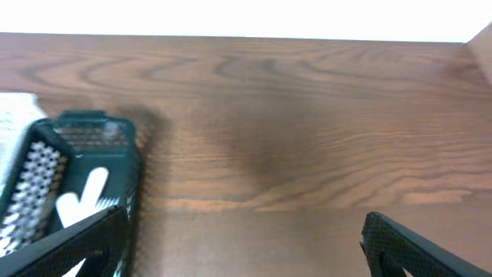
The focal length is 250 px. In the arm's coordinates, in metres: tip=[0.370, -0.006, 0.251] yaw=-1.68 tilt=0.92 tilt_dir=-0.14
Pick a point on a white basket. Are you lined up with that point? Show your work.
White basket: pixel (21, 111)
Going straight down, the gripper lands at: (234, 259)
Error right in the picture ≈ -0.276 m
Error up in the picture ≈ 0.160 m
Picture right, in the arm's axes = (cos(yaw), sin(yaw)) = (cos(-1.68), sin(-1.68)) = (-0.109, -0.994)
Picture up, in the arm's axes = (-sin(yaw), cos(yaw)) = (0.994, -0.109)
Move = error right * picture right + error up * picture up = -0.276 * (-0.109, -0.994) + 0.160 * (0.994, -0.109) = (0.189, 0.257) m
Target = tip + move = (0.370, -0.006) + (0.189, 0.257) = (0.559, 0.251) m
Distance to move = sqrt(0.189^2 + 0.257^2) = 0.319 m
Lined up (within 0.02 m)? 0.319 >= 0.02, so no
